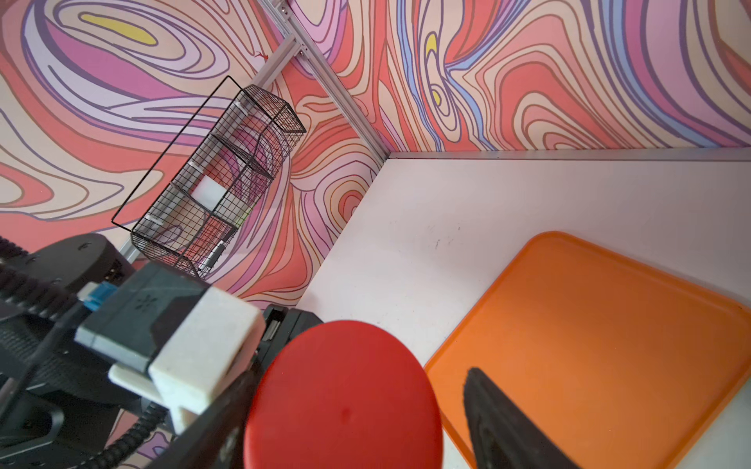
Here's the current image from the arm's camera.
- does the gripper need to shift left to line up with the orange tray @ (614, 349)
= no
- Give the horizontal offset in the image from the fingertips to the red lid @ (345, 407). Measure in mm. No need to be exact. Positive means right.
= -6
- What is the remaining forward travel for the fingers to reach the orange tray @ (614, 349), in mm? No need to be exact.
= 156
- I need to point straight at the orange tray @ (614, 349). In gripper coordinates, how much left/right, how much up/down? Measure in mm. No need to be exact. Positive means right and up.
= 289, -159
